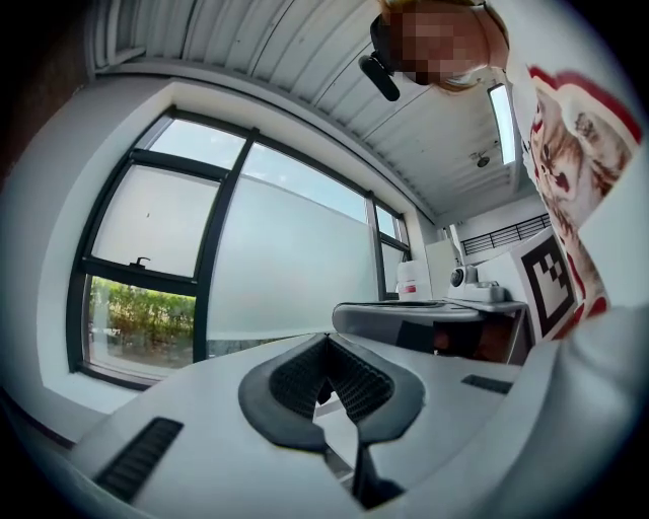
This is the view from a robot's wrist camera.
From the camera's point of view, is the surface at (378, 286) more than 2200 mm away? No.
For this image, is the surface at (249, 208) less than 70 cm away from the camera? No.
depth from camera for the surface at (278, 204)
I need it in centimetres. 126.5
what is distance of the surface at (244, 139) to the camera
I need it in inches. 45.7
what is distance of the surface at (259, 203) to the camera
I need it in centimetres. 116.0
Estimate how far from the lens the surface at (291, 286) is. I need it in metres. 1.167
